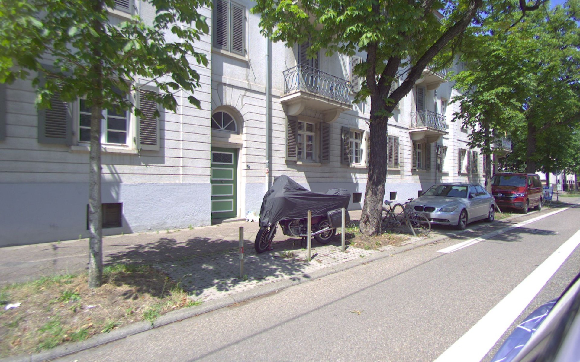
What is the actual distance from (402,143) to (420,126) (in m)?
2.36

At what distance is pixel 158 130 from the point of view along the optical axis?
26.3ft

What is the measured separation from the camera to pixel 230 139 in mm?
10009

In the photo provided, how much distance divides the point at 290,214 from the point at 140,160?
14.5ft

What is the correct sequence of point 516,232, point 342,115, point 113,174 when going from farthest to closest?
point 342,115 > point 516,232 > point 113,174

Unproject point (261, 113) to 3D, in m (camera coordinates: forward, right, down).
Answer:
(10.67, -0.88, -2.21)

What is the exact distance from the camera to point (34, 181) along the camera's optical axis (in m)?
6.42

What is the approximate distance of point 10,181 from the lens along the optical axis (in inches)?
244

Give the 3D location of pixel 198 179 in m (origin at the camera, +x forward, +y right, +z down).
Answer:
(8.84, -2.59, 0.04)

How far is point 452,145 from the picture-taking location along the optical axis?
70.3ft

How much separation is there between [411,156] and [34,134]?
17.1 m

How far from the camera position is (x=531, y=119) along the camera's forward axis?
63.7ft

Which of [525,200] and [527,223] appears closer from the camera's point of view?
[527,223]

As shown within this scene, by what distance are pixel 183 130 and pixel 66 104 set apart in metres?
5.90

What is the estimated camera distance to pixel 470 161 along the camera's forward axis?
2322cm

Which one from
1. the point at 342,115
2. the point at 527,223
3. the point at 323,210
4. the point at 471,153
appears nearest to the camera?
the point at 323,210

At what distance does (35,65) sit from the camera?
2940mm

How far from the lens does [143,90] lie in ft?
12.6

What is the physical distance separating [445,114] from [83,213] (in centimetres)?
1917

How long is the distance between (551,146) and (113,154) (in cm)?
2958

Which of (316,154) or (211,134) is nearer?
(211,134)

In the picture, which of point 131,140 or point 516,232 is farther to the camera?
point 516,232

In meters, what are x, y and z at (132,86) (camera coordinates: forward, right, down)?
(3.85, -1.98, -1.13)
